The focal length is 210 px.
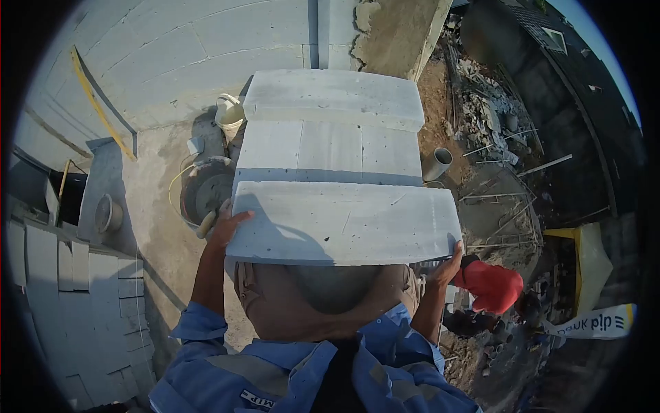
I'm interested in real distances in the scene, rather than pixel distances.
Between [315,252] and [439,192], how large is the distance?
14.79 inches

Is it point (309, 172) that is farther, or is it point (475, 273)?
point (475, 273)

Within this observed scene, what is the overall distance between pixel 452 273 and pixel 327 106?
1.929ft

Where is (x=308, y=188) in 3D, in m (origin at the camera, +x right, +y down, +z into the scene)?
(-0.051, -0.056, 0.520)

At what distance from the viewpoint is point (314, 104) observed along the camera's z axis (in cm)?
59.0

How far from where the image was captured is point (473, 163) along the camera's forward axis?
4102 mm

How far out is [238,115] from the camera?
0.835 m

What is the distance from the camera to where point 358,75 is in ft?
2.039

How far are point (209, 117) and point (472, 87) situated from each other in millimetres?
6719

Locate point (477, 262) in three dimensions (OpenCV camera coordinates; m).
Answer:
(1.106, 0.387, 1.245)

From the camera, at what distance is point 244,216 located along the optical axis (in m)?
0.438

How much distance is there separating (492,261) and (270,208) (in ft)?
15.249

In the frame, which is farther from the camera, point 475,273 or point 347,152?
point 475,273

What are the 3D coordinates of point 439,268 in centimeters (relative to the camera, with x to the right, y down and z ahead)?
(28.0, 14.6, 46.9)

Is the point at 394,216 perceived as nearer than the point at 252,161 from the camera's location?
Yes

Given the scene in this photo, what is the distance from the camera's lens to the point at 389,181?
0.623 meters

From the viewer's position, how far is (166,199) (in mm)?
831

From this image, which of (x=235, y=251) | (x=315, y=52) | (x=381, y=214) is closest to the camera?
(x=235, y=251)

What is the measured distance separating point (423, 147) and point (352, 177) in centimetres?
447.4

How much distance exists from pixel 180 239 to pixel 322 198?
0.758 metres

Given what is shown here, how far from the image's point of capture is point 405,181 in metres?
0.627

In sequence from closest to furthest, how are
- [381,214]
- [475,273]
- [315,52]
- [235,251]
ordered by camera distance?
[235,251] < [381,214] < [315,52] < [475,273]

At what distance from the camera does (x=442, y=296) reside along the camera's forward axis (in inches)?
17.32
